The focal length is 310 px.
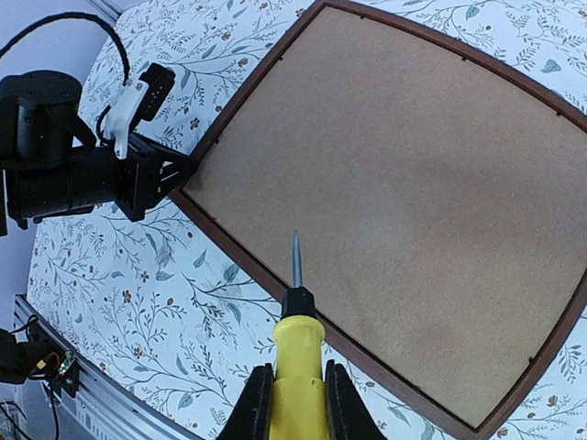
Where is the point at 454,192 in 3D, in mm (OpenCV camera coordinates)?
(144, -23, 257)

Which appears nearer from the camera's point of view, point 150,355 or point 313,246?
point 313,246

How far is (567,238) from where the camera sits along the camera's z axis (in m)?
0.21

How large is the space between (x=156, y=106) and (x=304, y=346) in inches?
10.26

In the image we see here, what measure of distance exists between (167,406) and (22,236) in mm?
503

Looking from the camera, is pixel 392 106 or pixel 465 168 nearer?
pixel 465 168

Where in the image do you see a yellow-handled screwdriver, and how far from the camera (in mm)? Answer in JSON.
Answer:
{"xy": [298, 368], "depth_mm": 88}

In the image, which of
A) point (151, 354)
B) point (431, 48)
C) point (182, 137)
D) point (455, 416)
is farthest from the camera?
point (182, 137)

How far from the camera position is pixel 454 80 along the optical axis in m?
0.28

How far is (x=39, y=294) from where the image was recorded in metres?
0.46

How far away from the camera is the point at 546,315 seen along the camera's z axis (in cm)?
20.7

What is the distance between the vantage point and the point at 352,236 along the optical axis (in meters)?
0.28

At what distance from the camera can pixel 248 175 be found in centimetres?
33.0

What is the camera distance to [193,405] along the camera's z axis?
0.31 metres

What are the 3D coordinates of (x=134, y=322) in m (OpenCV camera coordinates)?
(-0.211, 0.137, 0.360)

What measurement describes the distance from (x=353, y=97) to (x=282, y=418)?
30.3 centimetres

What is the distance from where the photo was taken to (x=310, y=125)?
1.041 feet

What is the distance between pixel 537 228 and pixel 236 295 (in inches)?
11.97
